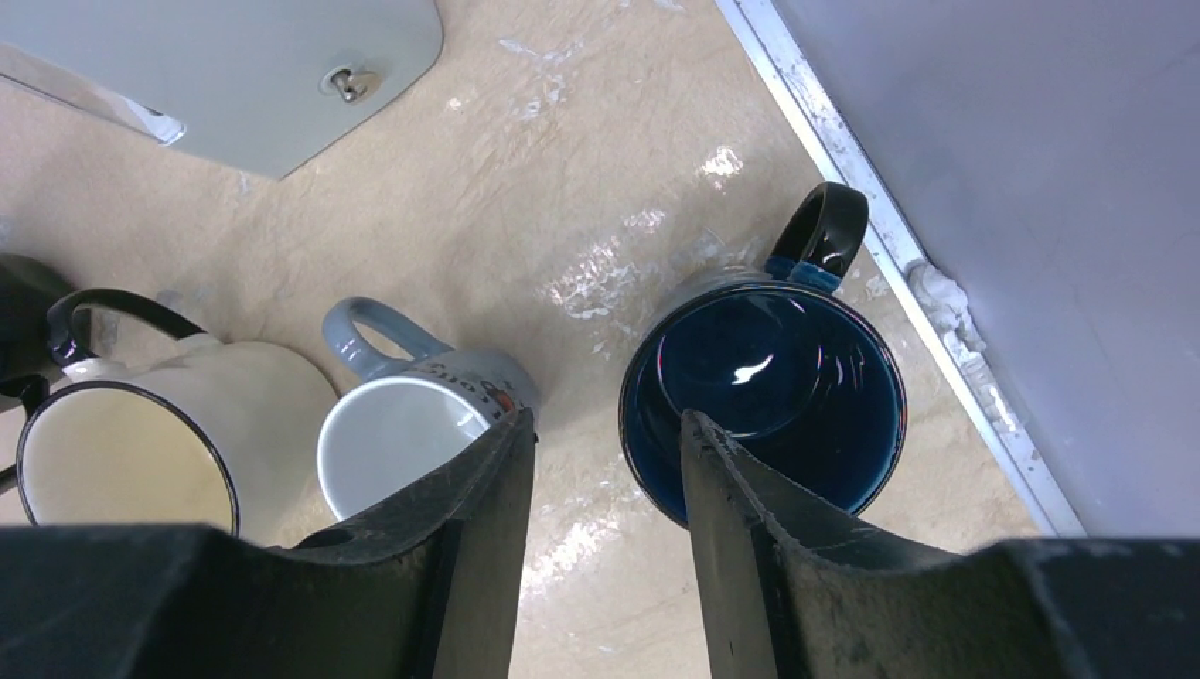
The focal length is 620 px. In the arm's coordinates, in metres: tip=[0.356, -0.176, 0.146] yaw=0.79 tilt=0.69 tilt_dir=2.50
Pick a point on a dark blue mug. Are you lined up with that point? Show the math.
Dark blue mug: at (760, 354)
Going straight down, the gripper lands at: (624, 408)
Offset right in the image ≈ 0.052 m
Offset up in the image ≈ 0.007 m
Image right, in the arm's axes = (cos(yaw), sin(yaw)) = (cos(0.79), sin(0.79)) = (0.704, 0.710)
Image up, in the arm's axes = (-sin(yaw), cos(yaw)) = (-0.710, 0.704)
Move = offset right * image right + offset up * image up = 0.052 * (0.704, 0.710) + 0.007 * (-0.710, 0.704) = (0.032, 0.042) m
New position = tip + move = (0.356, -0.176) + (0.032, 0.042) = (0.388, -0.134) m
Distance to move = sqrt(0.032^2 + 0.042^2) = 0.053 m
Lined up (within 0.02 m)? 0.053 >= 0.02, so no
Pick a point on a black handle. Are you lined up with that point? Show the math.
Black handle: at (68, 345)
Going straight down, the gripper lands at: (624, 408)
Offset right in the image ≈ -0.206 m
Offset up in the image ≈ 0.017 m
Image right, in the arm's axes = (cos(yaw), sin(yaw)) = (cos(0.79), sin(0.79)) = (0.704, 0.710)
Image up, in the arm's axes = (-sin(yaw), cos(yaw)) = (-0.710, 0.704)
Move = offset right * image right + offset up * image up = -0.206 * (0.704, 0.710) + 0.017 * (-0.710, 0.704) = (-0.157, -0.134) m
New position = tip + move = (0.356, -0.176) + (-0.157, -0.134) = (0.199, -0.310) m
Distance to move = sqrt((-0.157)^2 + (-0.134)^2) = 0.206 m
Lined up (within 0.02 m)? 0.206 >= 0.02, so no
